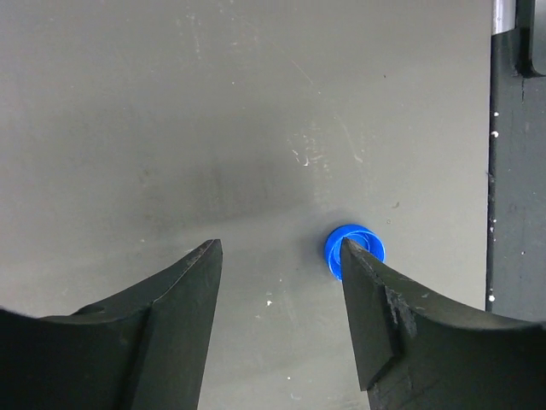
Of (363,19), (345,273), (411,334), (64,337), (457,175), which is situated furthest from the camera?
(457,175)

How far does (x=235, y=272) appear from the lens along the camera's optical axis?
18.0 centimetres

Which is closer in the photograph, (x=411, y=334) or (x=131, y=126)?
(x=411, y=334)

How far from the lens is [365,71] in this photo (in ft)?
0.525

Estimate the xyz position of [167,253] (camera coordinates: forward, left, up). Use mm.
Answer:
(172, 57, -25)

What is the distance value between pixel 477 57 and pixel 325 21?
0.080 metres

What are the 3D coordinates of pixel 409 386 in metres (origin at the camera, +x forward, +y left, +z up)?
(0.071, -0.028, -0.039)

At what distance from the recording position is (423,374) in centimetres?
6.5

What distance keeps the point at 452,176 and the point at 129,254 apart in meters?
0.177

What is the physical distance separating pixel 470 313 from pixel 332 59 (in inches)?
5.01

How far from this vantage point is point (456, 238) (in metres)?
0.192

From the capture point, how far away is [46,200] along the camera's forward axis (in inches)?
6.20

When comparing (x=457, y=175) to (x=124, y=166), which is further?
(x=457, y=175)

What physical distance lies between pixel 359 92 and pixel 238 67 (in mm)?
60

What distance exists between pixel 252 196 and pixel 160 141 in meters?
0.052

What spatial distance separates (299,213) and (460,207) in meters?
0.092

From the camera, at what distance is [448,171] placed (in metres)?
0.180

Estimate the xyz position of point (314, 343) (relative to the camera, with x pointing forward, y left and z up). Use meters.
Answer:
(0.200, -0.022, -0.083)

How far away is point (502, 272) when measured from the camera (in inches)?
7.91

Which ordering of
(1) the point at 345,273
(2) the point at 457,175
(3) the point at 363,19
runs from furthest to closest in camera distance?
(2) the point at 457,175 → (3) the point at 363,19 → (1) the point at 345,273

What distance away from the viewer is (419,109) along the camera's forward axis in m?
0.169

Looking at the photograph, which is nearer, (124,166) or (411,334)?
(411,334)

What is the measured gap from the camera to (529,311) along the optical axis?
210mm
